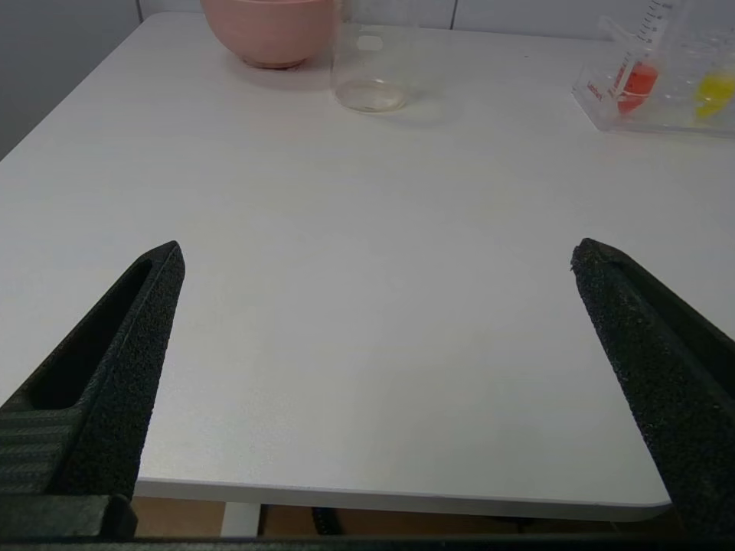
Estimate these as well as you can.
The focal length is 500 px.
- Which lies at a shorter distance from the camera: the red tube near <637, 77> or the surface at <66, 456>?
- The surface at <66, 456>.
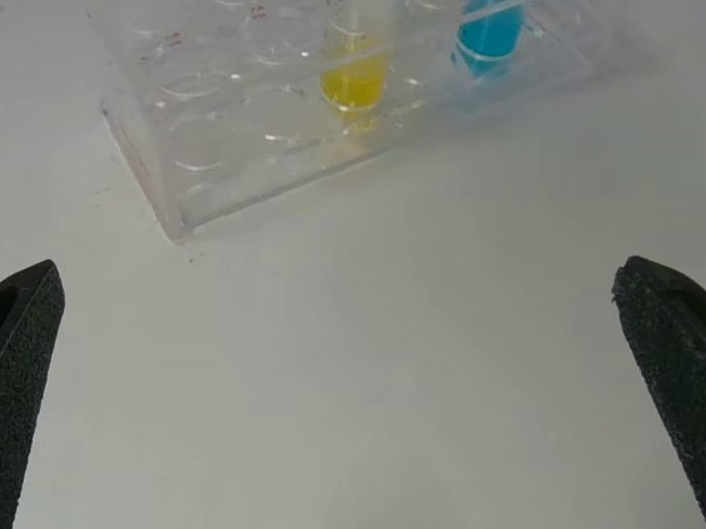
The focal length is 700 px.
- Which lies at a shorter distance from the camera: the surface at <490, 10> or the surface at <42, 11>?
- The surface at <490, 10>.
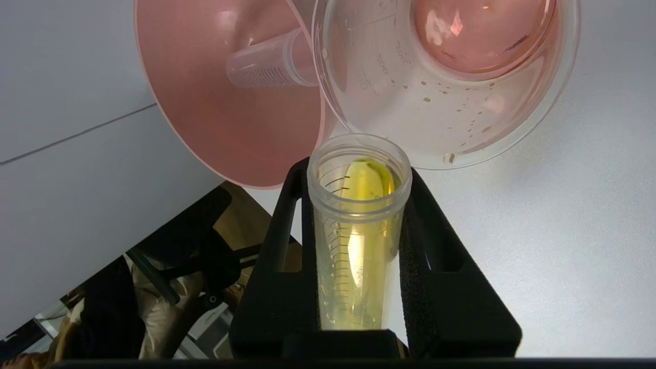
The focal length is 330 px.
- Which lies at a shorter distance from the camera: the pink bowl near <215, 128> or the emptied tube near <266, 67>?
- The emptied tube.
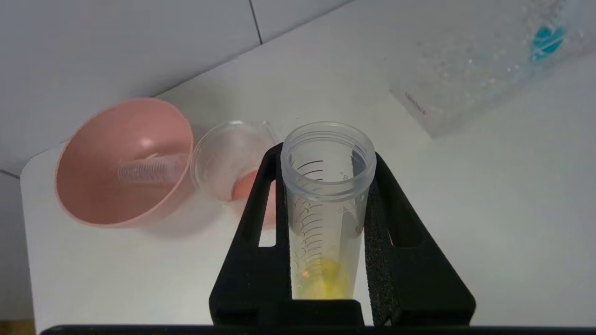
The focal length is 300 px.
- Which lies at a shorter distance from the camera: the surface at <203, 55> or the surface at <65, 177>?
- The surface at <65, 177>.
